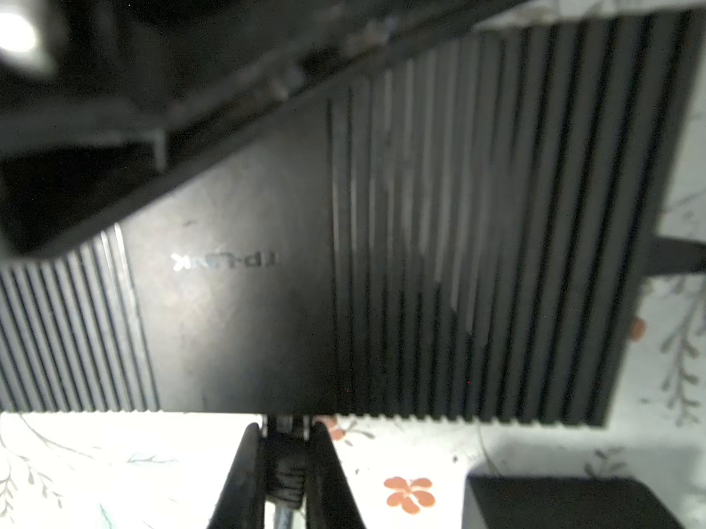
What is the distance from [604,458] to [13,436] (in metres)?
0.190

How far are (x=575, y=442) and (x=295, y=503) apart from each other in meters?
0.086

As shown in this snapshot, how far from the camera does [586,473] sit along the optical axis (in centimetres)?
11.9

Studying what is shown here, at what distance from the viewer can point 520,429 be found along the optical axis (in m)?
0.112

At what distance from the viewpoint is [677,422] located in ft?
0.372

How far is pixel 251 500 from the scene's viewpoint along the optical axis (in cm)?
6.2

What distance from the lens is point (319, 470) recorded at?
2.73 inches

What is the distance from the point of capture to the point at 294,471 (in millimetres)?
76

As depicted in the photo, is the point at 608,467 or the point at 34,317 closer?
the point at 34,317

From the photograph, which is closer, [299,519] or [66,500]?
[299,519]

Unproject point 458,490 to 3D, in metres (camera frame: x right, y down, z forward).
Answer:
(0.031, 0.066, 0.119)

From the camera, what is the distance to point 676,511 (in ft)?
0.410

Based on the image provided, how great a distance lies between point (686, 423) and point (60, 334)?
0.158m

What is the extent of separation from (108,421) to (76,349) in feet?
0.191

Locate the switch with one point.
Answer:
(240,318)

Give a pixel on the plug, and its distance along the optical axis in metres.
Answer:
(285, 467), 0.077 metres

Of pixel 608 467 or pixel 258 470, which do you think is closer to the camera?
pixel 258 470

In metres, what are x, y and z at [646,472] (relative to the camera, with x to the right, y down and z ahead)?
(0.082, 0.055, 0.119)

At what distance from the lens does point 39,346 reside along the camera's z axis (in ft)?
0.197
